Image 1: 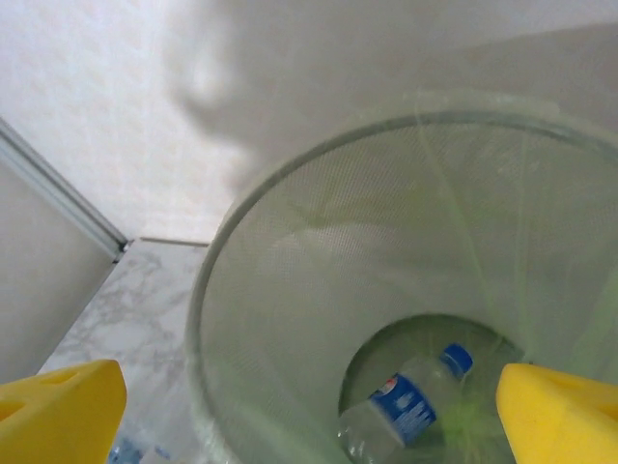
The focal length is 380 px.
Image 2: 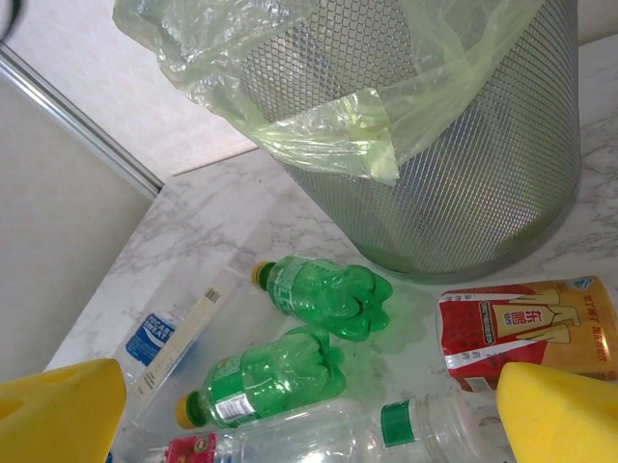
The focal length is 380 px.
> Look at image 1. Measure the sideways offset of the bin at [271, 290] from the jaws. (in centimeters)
Left by 3.2 cm
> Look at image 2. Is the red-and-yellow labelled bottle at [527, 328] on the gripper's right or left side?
Right
